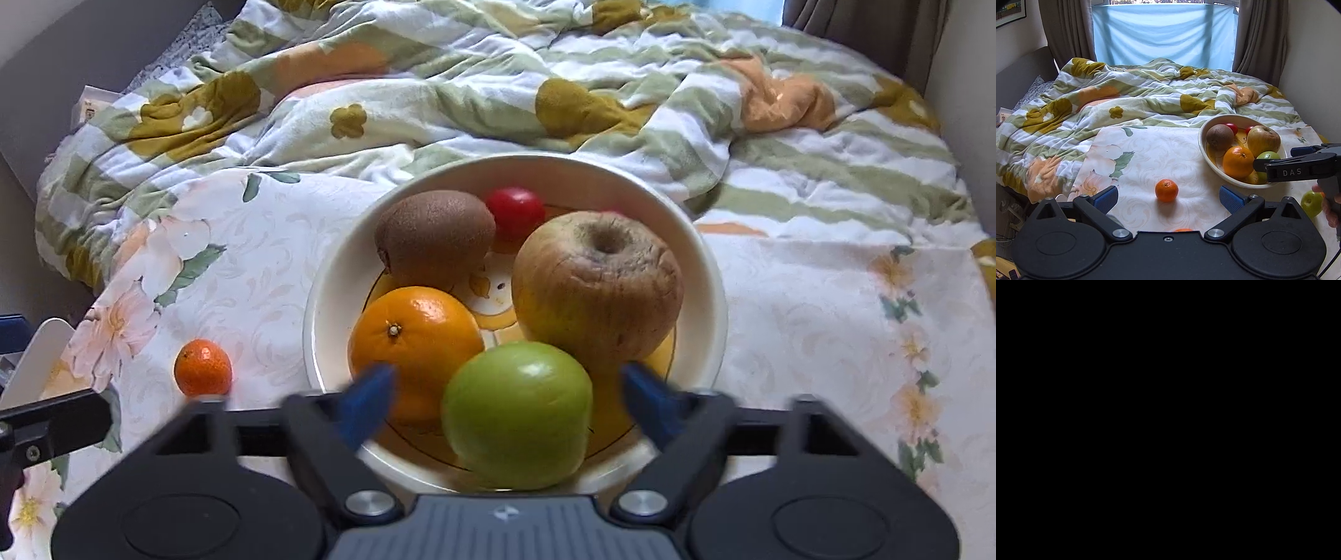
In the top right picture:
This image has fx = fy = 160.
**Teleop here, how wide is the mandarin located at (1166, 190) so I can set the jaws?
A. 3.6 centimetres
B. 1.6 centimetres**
A. 3.6 centimetres

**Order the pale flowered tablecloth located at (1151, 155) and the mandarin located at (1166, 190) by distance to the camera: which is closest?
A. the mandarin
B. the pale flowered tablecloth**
A. the mandarin

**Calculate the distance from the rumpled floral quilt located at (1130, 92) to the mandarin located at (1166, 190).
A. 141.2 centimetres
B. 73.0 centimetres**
B. 73.0 centimetres

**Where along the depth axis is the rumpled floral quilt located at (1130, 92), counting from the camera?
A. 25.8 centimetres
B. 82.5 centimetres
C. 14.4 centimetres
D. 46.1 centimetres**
B. 82.5 centimetres

